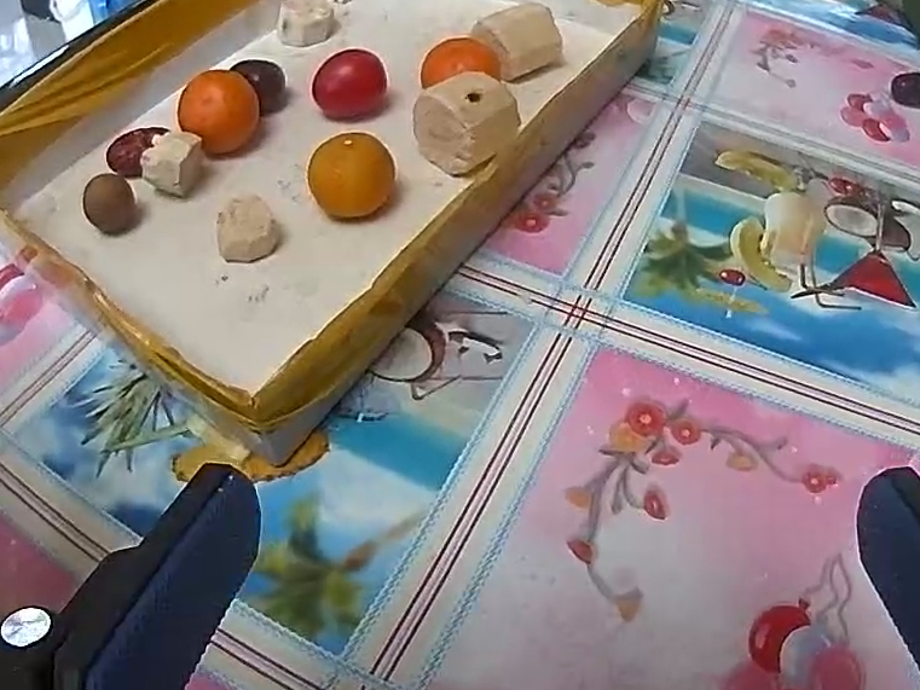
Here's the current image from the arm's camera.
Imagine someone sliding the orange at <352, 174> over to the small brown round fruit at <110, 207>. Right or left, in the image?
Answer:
left
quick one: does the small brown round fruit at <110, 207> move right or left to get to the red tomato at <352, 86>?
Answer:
right
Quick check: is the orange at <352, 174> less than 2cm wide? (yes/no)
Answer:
no
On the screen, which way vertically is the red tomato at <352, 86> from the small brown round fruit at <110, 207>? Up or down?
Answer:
up
